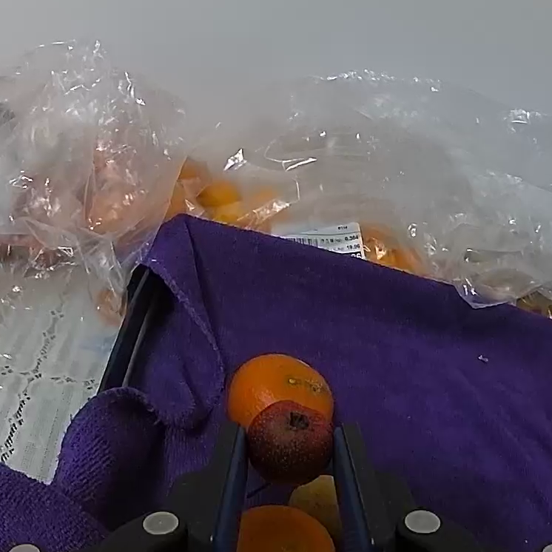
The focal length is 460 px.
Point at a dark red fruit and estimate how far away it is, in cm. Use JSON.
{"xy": [289, 439], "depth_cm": 11.2}
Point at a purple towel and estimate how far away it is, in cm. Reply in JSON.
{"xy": [453, 393], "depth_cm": 24.0}
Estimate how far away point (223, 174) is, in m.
0.261
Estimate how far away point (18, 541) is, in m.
0.084
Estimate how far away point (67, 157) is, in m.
0.207
